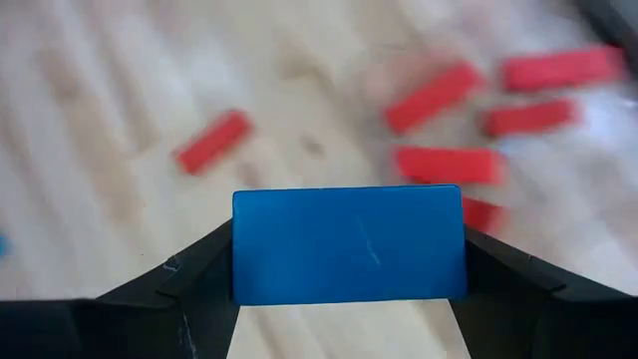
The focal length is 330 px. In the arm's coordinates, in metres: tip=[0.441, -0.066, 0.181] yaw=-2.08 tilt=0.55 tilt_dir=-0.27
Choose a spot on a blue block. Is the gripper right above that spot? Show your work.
Blue block: pixel (349, 244)
Where the gripper would land: (348, 232)
Gap right in the image ~ 0.001 m
Gap up in the image ~ -0.004 m
Image right, in the arm's axes = (cos(yaw), sin(yaw)) = (cos(-2.08), sin(-2.08)) = (-0.487, -0.873)
Image up, in the arm's axes = (-sin(yaw), cos(yaw)) = (0.873, -0.487)
Move = gap right * image right + gap up * image up = 0.001 * (-0.487, -0.873) + (-0.004) * (0.873, -0.487) = (-0.004, 0.001) m
New position = tip + move = (0.441, -0.066) + (-0.004, 0.001) = (0.437, -0.065) m
Length of the move = sqrt((-0.004)**2 + 0.001**2) = 0.004 m
Lined up (within 0.02 m)? 0.004 < 0.02, so yes
